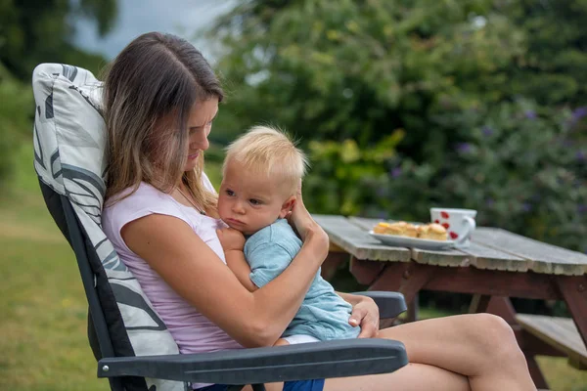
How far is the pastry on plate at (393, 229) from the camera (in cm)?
272.4
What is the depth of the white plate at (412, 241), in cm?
263.3
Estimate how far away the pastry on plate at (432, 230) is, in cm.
266.2
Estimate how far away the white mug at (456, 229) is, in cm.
284.4
